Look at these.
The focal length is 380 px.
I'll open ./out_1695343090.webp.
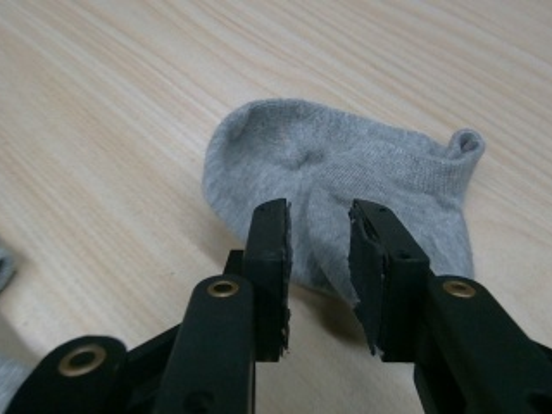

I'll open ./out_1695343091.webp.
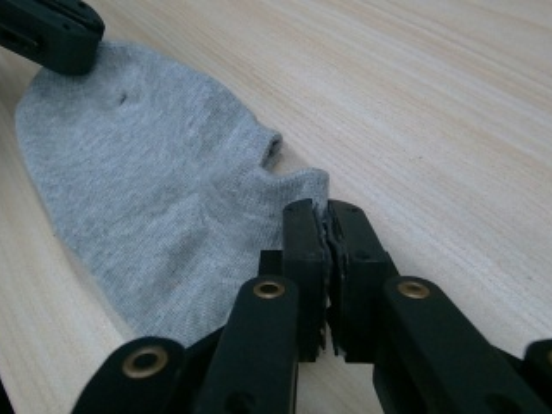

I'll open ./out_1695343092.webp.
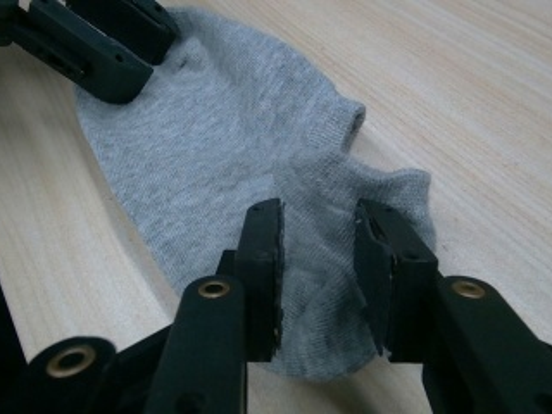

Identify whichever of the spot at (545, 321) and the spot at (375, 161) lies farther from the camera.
The spot at (375, 161)

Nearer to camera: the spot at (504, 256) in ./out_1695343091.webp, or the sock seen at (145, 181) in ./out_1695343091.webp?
The spot at (504, 256) in ./out_1695343091.webp

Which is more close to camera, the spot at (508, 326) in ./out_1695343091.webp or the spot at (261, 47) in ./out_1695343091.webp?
The spot at (508, 326) in ./out_1695343091.webp

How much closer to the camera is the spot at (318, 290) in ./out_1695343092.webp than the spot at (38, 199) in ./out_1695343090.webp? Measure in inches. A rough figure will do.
2 inches

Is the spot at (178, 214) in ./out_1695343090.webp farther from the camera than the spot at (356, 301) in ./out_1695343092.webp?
Yes

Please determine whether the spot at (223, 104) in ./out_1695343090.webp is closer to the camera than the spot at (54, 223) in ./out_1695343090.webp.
No

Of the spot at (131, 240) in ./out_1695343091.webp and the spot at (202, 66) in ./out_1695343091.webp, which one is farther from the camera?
The spot at (202, 66) in ./out_1695343091.webp

